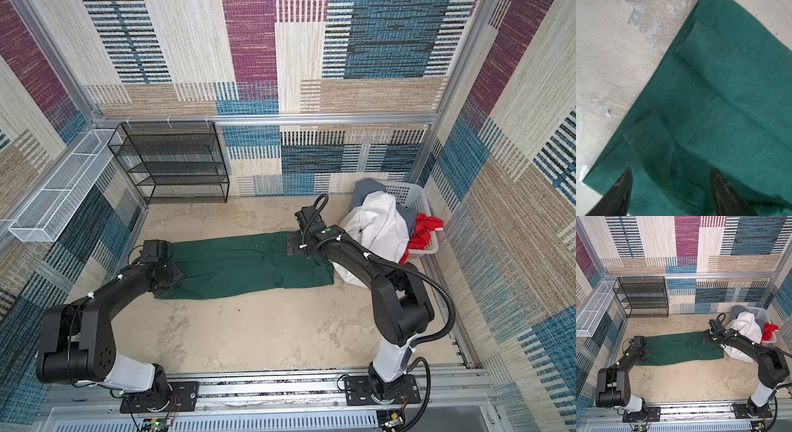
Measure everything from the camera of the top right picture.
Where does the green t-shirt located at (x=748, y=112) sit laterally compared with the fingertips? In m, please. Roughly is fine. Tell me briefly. Roughly 0.09m to the right.
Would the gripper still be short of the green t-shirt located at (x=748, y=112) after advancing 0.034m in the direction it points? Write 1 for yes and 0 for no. 1
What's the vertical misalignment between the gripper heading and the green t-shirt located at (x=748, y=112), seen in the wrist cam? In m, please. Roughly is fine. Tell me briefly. About 0.02m up.
